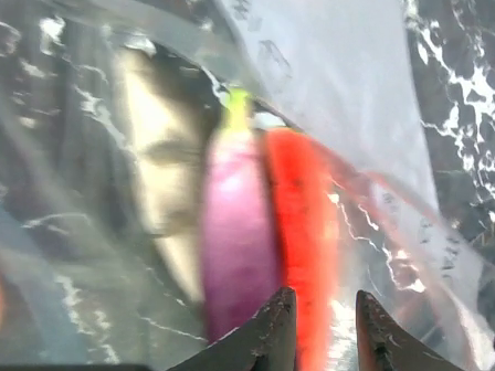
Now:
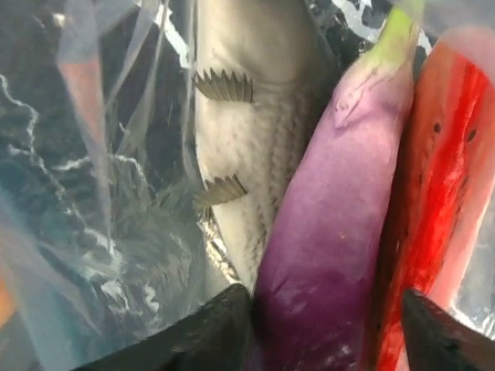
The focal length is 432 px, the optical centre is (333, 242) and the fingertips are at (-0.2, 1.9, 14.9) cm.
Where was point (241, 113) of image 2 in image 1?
[175, 170]
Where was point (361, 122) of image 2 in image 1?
[235, 168]
